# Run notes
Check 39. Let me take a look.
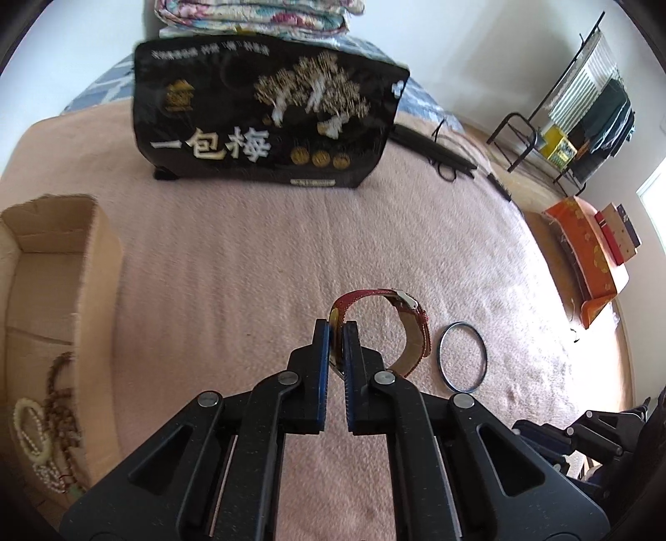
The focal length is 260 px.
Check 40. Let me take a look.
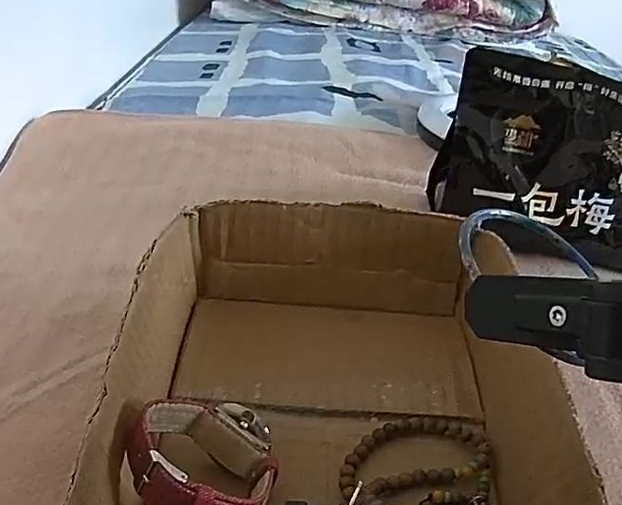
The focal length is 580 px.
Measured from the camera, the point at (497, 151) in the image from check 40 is 37.3 cm away.
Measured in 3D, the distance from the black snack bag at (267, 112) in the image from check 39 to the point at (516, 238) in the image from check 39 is 40.8 cm.
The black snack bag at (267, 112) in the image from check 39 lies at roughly 18.4 cm from the camera.
